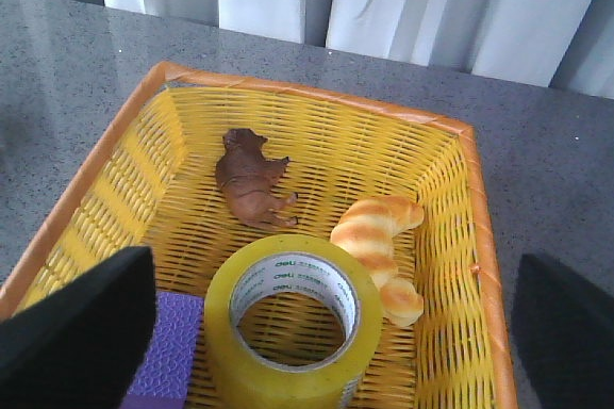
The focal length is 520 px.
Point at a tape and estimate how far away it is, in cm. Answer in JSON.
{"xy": [278, 395], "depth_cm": 29.0}
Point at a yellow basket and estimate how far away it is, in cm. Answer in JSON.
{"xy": [143, 189], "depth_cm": 40.3}
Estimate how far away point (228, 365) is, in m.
0.300
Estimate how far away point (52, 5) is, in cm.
60.6
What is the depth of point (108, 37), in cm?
58.1
